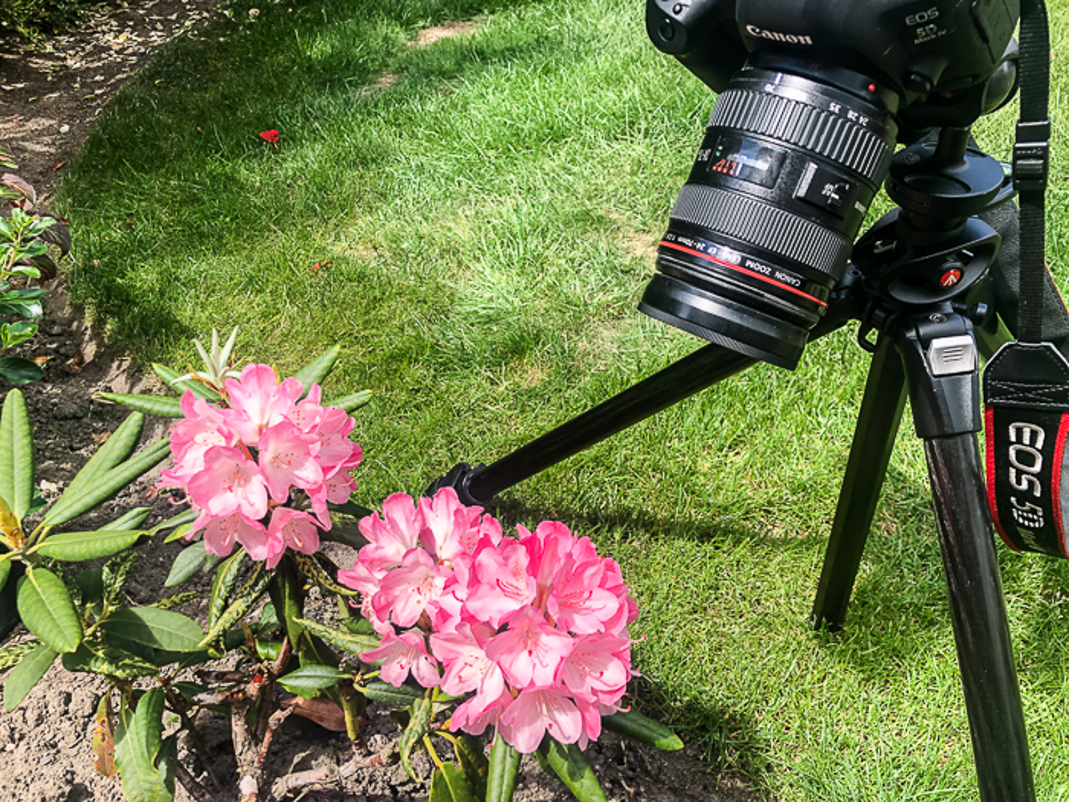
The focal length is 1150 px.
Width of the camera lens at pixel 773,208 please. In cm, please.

8.0 cm.

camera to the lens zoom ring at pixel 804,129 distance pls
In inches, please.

20.1 in.

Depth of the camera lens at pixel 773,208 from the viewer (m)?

0.518 m.

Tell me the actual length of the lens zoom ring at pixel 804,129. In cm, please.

8.2 cm.

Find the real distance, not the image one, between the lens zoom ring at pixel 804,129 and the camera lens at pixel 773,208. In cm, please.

3.7 cm.

